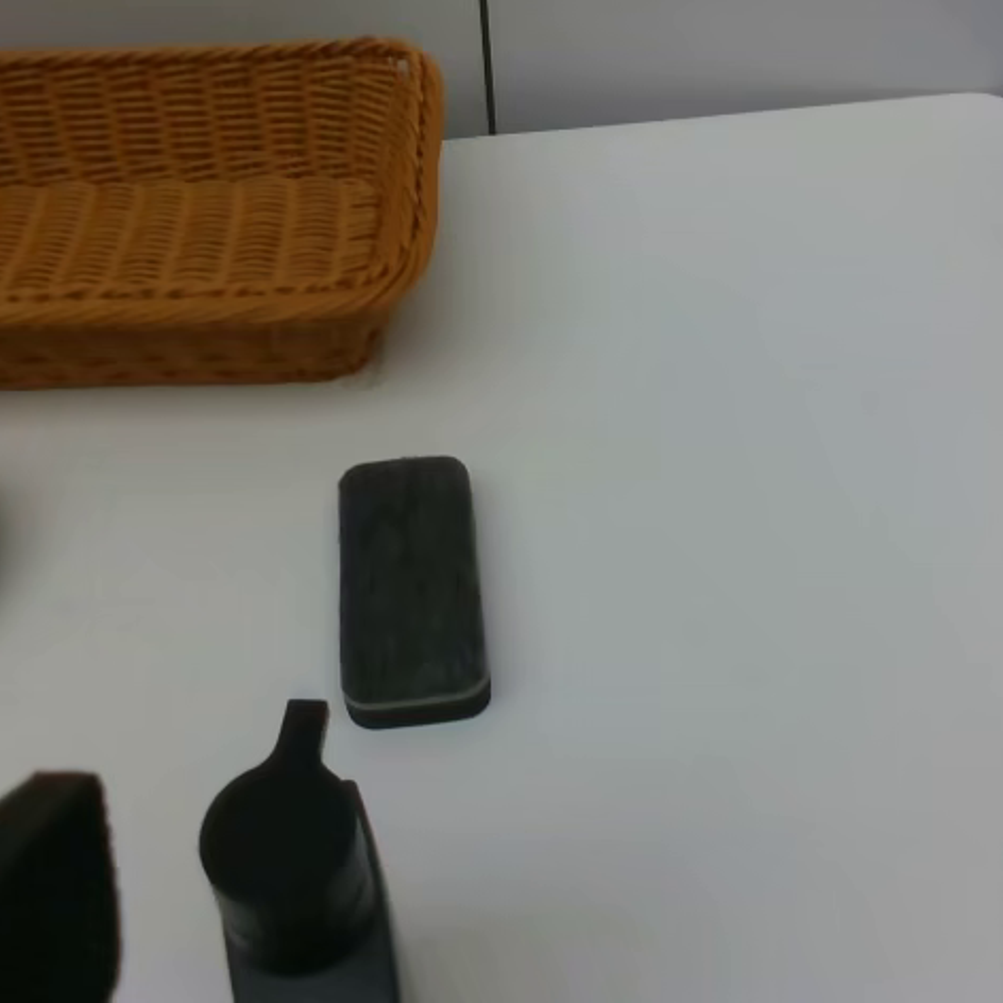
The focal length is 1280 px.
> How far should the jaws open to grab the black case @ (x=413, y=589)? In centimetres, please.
4.8 centimetres
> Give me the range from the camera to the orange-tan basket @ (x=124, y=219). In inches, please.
24.5 inches
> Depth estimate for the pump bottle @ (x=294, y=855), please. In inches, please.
9.9 inches
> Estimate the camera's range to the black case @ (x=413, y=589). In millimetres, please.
447 millimetres
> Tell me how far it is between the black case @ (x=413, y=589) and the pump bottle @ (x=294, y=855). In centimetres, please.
19.9 centimetres
